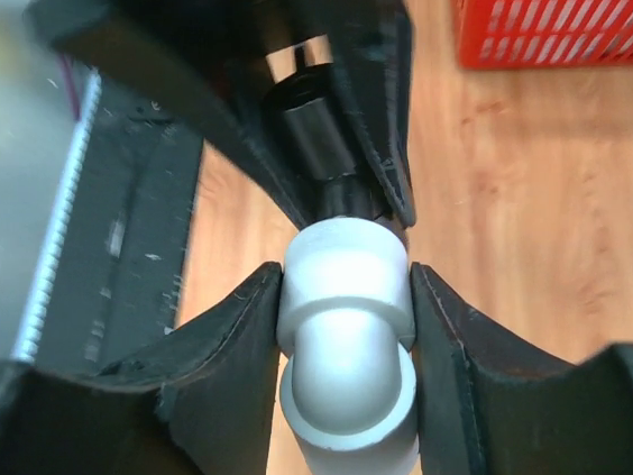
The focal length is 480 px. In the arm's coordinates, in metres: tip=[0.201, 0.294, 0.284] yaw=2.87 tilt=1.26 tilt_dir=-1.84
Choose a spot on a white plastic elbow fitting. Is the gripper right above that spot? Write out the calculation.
White plastic elbow fitting: pixel (346, 312)
Spot straight below the gripper: (327, 277)
Error right in the image ~ 0.006 m
Error up in the image ~ -0.016 m
Image right, in the arm's axes = (cos(yaw), sin(yaw)) = (cos(2.87), sin(2.87)) = (-0.963, 0.268)
Image up, in the arm's axes = (-sin(yaw), cos(yaw)) = (-0.268, -0.963)
Move = error right * image right + error up * image up = 0.006 * (-0.963, 0.268) + (-0.016) * (-0.268, -0.963) = (-0.001, 0.017) m
Target = tip + move = (0.201, 0.294) + (-0.001, 0.017) = (0.200, 0.311) m
Distance to move = sqrt((-0.001)**2 + 0.017**2) = 0.017 m
Lined up (within 0.02 m)? 0.017 < 0.02, so yes
